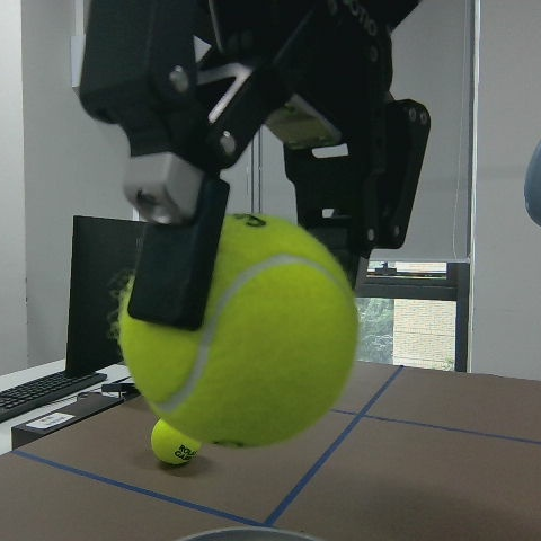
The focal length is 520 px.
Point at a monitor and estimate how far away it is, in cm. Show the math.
Location: (106, 242)
Endpoints: (96, 370), (109, 219)
Apparent size = √((109 - 96)² + (370 - 219)²) = 152 px
Actual size ≈ 31.7 cm
Distance from the camera = focal length × actual size / apparent size = 520 × 31.7 / 152 = 108.4 cm
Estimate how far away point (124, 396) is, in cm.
122.1
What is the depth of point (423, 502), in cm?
60.9
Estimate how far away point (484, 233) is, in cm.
223.9
